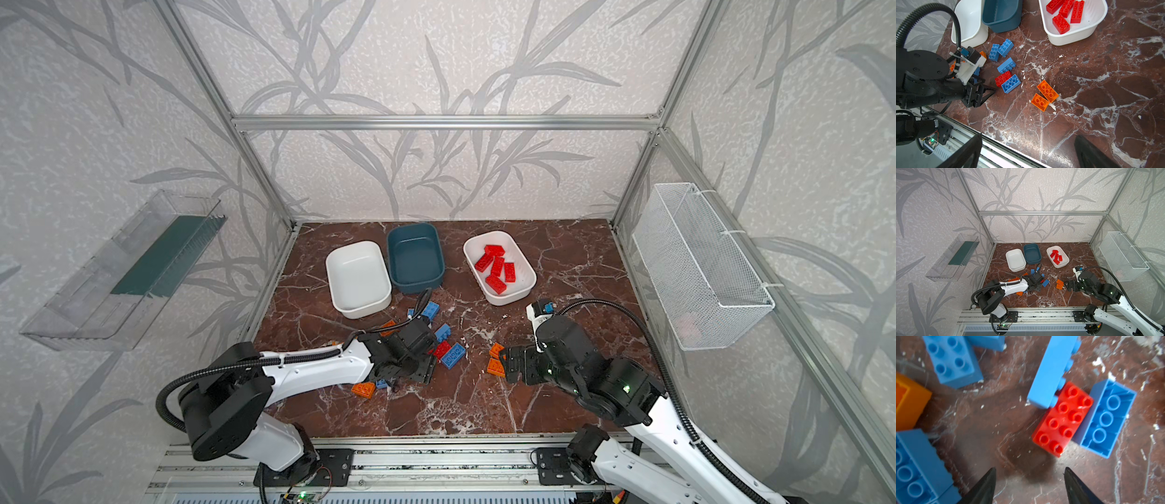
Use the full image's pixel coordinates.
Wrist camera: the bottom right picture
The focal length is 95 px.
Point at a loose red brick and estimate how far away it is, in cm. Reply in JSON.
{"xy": [1061, 419], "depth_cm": 9.2}
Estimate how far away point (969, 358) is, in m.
0.083
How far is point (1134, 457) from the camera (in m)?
0.118
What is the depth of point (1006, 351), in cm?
10.2
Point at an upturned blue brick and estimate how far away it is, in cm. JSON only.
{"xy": [1105, 419], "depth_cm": 9.4}
